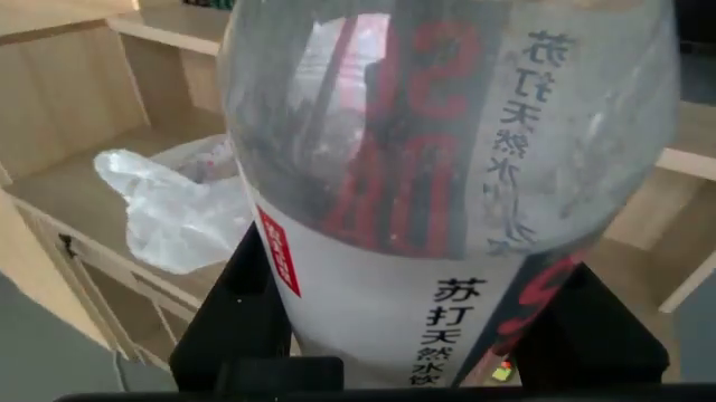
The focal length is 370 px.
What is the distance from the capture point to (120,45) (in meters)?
0.793

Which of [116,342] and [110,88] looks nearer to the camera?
[110,88]

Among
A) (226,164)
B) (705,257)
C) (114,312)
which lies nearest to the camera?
(705,257)

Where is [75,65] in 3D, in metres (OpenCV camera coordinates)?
(-0.577, -0.277, 0.741)

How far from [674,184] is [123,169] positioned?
0.823 m

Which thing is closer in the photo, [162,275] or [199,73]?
[162,275]

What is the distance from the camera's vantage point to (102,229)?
2.015ft

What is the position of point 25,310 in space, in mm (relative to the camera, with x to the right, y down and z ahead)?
(-1086, 364, 1185)

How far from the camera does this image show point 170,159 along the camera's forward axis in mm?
639

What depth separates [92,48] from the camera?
0.755 m

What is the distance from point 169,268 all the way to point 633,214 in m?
0.770

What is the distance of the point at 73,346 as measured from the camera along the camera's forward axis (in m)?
1.114

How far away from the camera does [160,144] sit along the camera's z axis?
82.2cm

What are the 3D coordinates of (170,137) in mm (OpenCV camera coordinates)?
(-432, -145, 844)

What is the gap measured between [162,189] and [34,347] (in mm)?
1045

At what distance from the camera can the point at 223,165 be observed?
69.0 centimetres

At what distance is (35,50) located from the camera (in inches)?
26.72

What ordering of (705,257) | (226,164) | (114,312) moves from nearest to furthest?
(705,257)
(226,164)
(114,312)

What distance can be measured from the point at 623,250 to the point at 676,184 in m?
0.141

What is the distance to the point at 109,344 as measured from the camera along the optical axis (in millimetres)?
1095

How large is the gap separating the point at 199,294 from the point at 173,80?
24.54 inches

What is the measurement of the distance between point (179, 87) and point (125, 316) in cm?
65.1

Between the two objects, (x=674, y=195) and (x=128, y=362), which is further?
(x=128, y=362)
